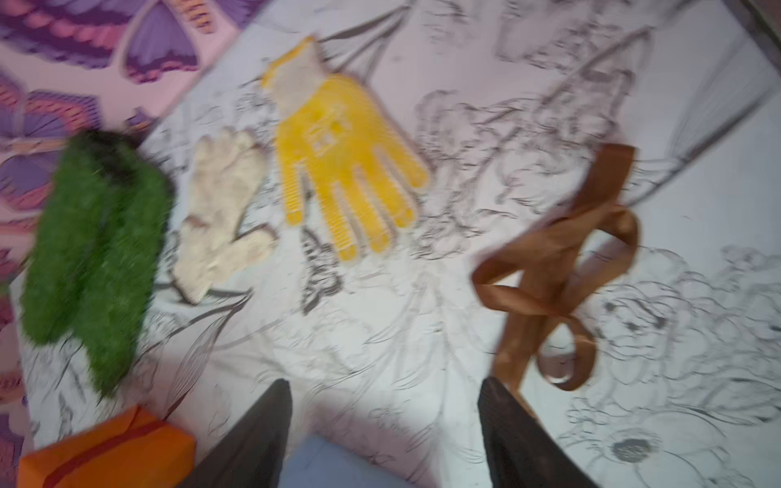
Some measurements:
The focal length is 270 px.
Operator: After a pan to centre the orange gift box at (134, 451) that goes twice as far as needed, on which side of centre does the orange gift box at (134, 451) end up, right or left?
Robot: right
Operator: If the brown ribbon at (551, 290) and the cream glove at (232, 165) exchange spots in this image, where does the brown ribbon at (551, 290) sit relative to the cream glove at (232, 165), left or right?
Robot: left
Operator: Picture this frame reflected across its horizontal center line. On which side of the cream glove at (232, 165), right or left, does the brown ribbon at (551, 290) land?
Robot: right
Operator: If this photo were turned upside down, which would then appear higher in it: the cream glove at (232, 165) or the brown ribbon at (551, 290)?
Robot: the brown ribbon
